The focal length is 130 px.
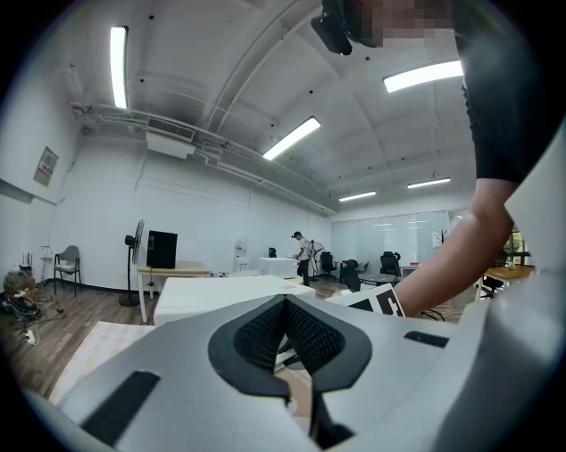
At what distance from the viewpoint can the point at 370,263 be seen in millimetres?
4298

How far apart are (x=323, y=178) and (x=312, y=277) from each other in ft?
12.713

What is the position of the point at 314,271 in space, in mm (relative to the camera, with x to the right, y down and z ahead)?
(1276, 1835, 5187)

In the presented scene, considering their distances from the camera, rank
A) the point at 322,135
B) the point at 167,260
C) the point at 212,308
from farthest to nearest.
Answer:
the point at 322,135 → the point at 167,260 → the point at 212,308

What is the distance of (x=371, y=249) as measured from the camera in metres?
4.412

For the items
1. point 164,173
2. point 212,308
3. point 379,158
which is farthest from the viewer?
point 379,158

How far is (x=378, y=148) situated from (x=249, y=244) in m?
4.167

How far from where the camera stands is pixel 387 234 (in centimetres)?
412.1

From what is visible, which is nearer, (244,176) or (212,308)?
(212,308)

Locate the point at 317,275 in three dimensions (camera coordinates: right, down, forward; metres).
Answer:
(1.426, 2.075, 5.298)

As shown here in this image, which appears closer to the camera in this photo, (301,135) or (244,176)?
(301,135)

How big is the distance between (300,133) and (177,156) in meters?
2.493

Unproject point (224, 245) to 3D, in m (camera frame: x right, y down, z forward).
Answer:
(-1.357, 0.455, 2.969)

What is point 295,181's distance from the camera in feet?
14.840

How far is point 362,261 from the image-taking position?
455.9 centimetres

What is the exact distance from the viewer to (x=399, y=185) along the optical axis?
3.992 meters

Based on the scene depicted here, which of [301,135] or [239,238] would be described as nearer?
[301,135]

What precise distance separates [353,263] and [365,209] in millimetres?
3954

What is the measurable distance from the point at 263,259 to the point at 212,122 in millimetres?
2869

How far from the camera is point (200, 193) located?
273.6 cm

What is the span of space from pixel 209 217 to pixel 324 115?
3279 mm

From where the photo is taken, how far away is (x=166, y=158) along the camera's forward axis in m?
2.226

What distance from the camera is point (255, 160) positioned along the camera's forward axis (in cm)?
313.9
